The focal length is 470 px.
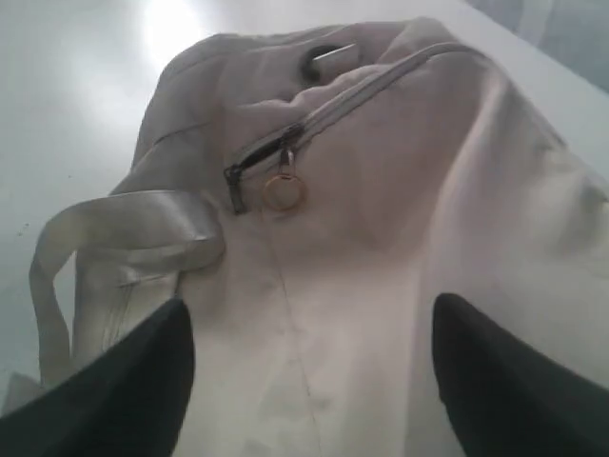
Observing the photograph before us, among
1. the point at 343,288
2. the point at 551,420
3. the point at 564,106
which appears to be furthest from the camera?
the point at 564,106

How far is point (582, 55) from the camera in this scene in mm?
736

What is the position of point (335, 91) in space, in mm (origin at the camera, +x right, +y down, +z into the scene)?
(20, -72, 293)

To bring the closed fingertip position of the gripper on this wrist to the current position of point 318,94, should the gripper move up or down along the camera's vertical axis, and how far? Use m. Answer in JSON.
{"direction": "up", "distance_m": 0.104}

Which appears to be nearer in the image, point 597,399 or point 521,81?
point 597,399

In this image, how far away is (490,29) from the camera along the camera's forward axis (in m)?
0.762

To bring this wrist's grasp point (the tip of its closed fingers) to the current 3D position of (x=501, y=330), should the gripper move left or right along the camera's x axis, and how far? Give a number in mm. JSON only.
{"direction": "right", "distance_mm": 39}

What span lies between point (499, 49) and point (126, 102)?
538 mm

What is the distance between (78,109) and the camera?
563 millimetres

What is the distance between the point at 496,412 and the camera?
0.279 feet

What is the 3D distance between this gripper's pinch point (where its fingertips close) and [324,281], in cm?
19.2

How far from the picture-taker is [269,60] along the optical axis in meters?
0.317

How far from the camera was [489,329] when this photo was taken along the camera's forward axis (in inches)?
3.77

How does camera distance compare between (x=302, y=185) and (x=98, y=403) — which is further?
(x=302, y=185)

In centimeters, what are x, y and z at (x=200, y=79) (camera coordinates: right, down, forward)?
(-6.9, -8.5, 31.2)

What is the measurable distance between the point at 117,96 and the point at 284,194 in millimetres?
366

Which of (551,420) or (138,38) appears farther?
(138,38)

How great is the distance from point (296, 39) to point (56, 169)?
30.6 centimetres

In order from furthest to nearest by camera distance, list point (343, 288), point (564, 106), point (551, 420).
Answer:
point (564, 106), point (343, 288), point (551, 420)

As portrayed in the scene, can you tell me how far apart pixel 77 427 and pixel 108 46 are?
71.4 centimetres

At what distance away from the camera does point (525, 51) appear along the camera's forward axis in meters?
0.704

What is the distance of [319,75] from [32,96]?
1.421 feet

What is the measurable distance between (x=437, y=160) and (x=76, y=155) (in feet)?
1.258

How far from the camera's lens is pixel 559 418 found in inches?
2.59

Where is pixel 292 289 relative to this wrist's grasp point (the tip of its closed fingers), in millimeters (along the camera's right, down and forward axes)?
(-9, 21, 189)

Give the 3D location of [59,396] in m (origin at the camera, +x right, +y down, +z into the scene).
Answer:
(-0.040, 0.031, 0.077)

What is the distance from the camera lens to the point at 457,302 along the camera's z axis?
110 millimetres
